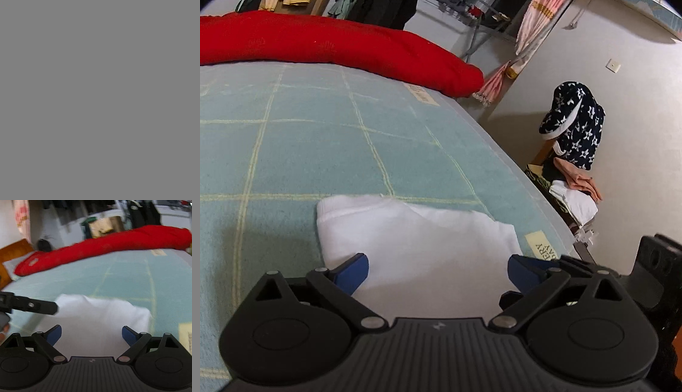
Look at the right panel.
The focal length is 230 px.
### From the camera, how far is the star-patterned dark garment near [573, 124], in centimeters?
About 90.9cm from the camera.

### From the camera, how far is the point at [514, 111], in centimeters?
About 157.0cm from the camera.

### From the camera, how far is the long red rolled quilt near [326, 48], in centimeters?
About 40.4cm from the camera.

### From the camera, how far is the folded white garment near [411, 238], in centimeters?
About 19.6cm from the camera.

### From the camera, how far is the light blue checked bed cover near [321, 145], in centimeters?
About 23.9cm from the camera.

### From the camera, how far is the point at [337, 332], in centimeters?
About 5.2cm from the camera.

